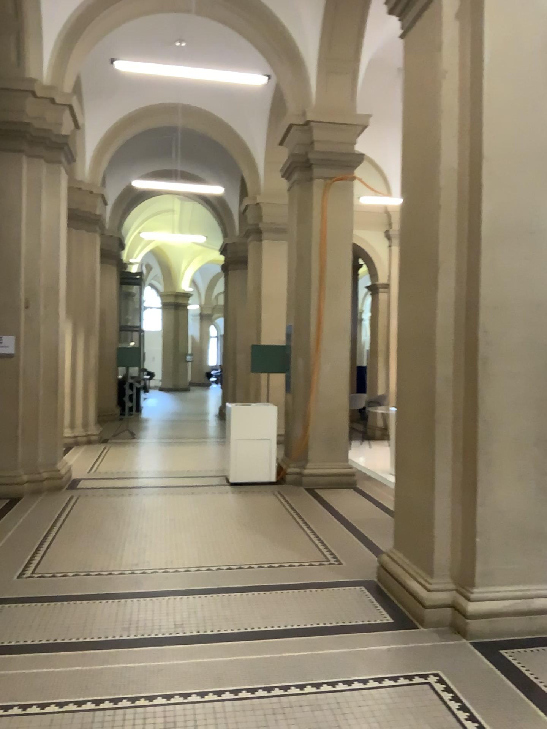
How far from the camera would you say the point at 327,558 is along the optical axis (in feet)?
15.6

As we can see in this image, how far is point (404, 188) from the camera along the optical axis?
412cm

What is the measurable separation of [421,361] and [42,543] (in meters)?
3.29

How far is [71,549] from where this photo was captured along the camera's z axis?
15.7 ft

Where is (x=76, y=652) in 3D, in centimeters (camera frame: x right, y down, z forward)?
(-106, 155, 327)

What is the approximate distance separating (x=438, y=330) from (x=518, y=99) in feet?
4.77

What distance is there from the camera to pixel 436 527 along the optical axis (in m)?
3.86

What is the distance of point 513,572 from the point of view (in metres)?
3.68

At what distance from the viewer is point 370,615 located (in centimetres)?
379

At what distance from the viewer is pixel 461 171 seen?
3771 millimetres

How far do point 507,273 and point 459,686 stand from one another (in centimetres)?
227

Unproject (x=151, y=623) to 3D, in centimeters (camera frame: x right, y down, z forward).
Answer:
(-74, 156, 364)

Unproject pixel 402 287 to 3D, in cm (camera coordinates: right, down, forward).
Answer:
(88, -52, 421)

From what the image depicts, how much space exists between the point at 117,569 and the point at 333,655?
1.87 m

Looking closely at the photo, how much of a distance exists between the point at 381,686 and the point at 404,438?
5.23 feet

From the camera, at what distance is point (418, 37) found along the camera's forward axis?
4020 millimetres

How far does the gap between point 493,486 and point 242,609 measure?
5.70 feet

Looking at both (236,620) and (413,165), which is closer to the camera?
(236,620)

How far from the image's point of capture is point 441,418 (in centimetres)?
387
